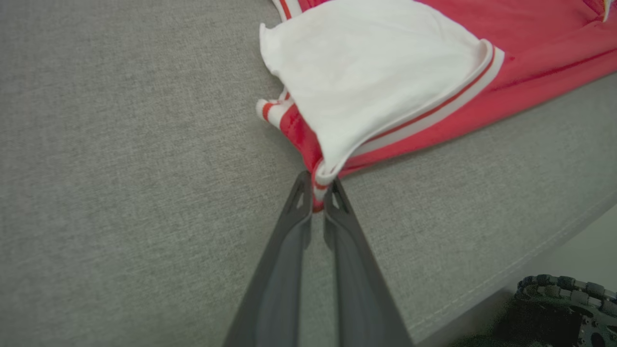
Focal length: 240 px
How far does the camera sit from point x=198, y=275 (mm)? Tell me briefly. About 107mm.
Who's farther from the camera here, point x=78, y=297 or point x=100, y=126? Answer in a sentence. Point x=100, y=126 is the farther one.
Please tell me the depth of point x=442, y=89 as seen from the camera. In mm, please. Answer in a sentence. It's 123mm away.
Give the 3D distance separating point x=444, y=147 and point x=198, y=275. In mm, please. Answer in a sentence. I'd say 155mm.
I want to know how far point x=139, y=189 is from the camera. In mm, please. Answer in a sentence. The camera is 112mm from point x=139, y=189.
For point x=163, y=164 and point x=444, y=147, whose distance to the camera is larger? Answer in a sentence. Point x=444, y=147, it's more distant.
